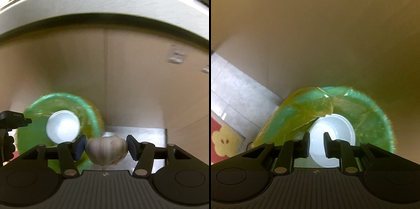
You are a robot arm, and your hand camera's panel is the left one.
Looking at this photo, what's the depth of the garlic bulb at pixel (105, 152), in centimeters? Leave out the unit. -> 10.9
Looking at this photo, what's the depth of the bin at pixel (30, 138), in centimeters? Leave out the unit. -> 38.8
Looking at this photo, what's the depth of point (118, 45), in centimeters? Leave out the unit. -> 21.7
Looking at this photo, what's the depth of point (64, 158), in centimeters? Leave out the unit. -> 7.2
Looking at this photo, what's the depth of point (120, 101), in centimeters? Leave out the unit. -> 44.7
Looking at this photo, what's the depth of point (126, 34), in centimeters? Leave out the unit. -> 19.1
